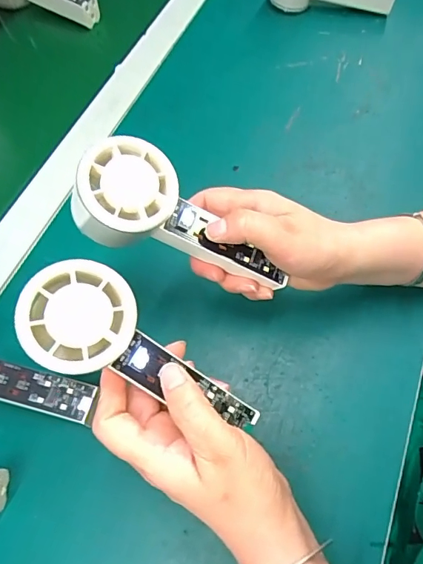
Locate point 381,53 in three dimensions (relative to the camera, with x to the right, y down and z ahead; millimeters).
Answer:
(201, -270, 498)

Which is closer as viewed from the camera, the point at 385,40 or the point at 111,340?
the point at 111,340

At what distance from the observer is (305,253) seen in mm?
282

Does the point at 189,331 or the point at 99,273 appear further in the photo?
the point at 189,331

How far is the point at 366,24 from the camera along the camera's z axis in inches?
20.50

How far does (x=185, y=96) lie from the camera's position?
48.5 cm

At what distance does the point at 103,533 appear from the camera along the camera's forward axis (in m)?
0.313

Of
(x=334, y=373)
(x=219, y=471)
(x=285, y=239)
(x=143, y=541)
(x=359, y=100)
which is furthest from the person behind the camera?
(x=359, y=100)

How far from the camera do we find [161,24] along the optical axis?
1.784 ft

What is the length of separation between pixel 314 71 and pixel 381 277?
29.0 centimetres

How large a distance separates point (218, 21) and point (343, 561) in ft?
1.780

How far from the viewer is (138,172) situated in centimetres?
26.7

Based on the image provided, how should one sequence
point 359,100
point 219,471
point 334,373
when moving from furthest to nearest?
1. point 359,100
2. point 334,373
3. point 219,471

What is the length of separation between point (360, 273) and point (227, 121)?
0.809ft

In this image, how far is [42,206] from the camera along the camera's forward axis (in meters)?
0.421

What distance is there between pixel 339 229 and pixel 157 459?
188 mm

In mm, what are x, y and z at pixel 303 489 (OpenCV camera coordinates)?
(66, 146, 315)

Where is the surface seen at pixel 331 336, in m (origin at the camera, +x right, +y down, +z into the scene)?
(0.100, 0.044, 0.361)

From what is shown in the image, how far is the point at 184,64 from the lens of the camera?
0.506 m

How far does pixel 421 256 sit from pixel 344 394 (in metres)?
0.120

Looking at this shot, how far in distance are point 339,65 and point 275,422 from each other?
1.305ft

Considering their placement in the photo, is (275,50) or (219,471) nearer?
(219,471)

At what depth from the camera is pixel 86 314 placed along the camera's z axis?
240 mm
